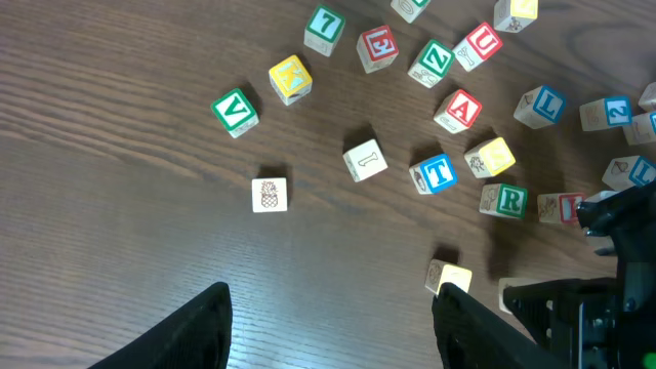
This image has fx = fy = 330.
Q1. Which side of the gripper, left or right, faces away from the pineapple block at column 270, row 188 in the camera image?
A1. Right

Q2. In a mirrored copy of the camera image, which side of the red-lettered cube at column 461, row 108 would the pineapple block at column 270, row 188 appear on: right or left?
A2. Right

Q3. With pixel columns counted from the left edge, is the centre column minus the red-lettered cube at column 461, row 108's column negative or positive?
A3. Negative

